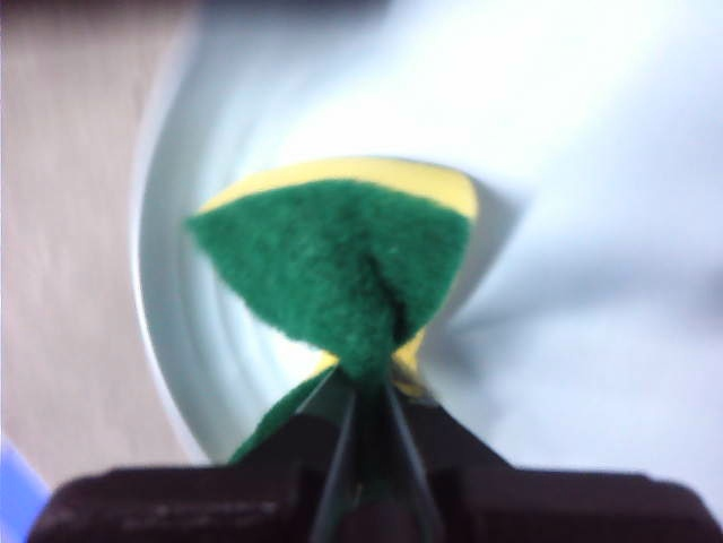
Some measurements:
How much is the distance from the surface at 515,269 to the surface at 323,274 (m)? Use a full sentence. The distance separating the surface at 515,269 and the surface at 323,274 is roughly 0.078 metres.
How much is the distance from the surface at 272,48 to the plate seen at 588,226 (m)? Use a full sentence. The distance separating the surface at 272,48 and the plate seen at 588,226 is roughly 0.122 metres.
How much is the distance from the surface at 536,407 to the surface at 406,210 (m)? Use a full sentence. The distance separating the surface at 536,407 and the surface at 406,210 is roughly 0.088 metres.
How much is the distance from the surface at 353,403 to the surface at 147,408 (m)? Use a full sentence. The distance separating the surface at 353,403 and the surface at 147,408 is roughly 0.141 metres.
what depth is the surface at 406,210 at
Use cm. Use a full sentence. Looking through the camera, the surface at 406,210 is about 14.8 centimetres away.
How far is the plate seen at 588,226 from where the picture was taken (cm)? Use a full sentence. The camera sees the plate seen at 588,226 at a depth of 17.0 centimetres.
